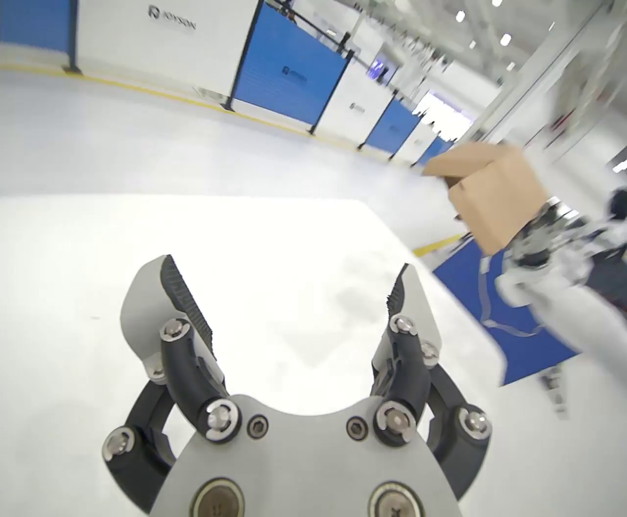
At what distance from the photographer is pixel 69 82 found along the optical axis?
5.198 ft

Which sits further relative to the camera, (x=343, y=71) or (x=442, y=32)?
(x=442, y=32)

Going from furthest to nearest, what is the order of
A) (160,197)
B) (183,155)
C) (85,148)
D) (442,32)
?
1. (442,32)
2. (183,155)
3. (85,148)
4. (160,197)

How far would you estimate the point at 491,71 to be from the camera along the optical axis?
17.311 feet

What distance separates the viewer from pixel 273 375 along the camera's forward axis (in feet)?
0.89

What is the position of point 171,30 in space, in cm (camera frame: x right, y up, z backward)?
(-117.1, 204.5, -187.2)

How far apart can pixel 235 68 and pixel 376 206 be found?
7.153ft

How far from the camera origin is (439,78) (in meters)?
5.87

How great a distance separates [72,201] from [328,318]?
38.3 cm

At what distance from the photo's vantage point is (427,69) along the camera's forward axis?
18.977 feet

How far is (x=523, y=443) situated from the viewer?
4.623 feet

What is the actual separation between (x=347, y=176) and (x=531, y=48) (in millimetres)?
6450

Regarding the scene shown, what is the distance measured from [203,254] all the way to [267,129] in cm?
303.6

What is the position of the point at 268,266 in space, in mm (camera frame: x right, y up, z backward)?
(-59, -3, -381)

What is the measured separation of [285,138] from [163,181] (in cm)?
195.9

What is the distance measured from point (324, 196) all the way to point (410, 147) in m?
4.31

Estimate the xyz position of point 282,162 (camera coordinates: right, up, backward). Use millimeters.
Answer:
(-234, 1050, -2400)

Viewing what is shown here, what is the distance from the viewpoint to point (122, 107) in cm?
169.9

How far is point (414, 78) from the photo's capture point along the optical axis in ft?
19.43

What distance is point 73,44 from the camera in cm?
157.1

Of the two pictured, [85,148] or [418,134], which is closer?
[85,148]

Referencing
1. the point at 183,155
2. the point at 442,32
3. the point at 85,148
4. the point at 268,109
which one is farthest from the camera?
the point at 442,32

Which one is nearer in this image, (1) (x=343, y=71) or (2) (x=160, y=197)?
(2) (x=160, y=197)
